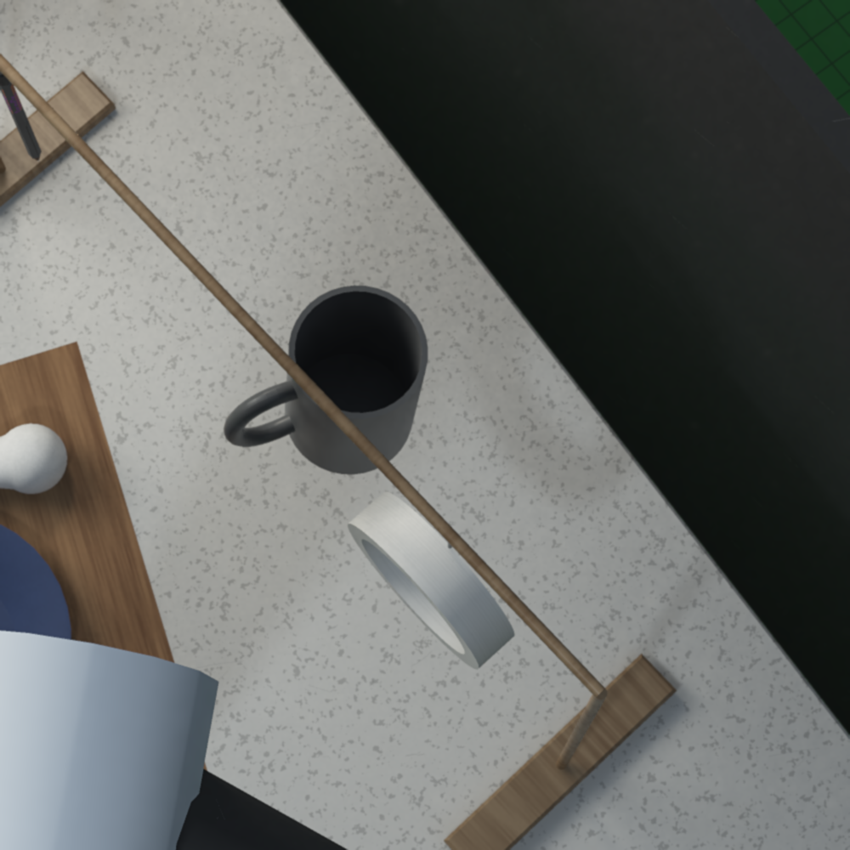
| depth excess of the spot at pixel <78, 311> over the mug located at <354, 371> (feet) | 0.7 |
| depth excess of the spot at pixel <712, 538> over the spot at pixel <283, 40> (feet) | 1.7 |
| depth excess of the spot at pixel <143, 195> over the pencil located at <19, 117> (feet) | 0.8 |
| depth excess of the spot at pixel <64, 622> over the spot at pixel <404, 307> (feet) | 0.8 |
| Euclidean distance the spot at pixel <64, 622> to the pencil located at <19, 117> (feet) | 1.1 |
